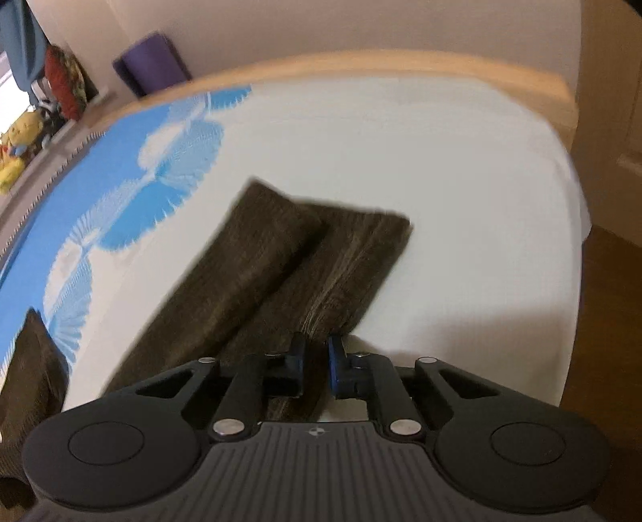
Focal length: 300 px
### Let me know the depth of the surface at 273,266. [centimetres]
I'd say 20.0cm.

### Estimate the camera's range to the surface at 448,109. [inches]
Close to 10.0in.

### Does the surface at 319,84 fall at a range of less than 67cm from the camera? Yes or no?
Yes

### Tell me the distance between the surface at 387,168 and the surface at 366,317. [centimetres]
Best guess: 13.7cm.

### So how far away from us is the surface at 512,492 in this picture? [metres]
I'd say 0.033m.

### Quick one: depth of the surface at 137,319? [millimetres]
The camera is 250mm from the surface at 137,319.

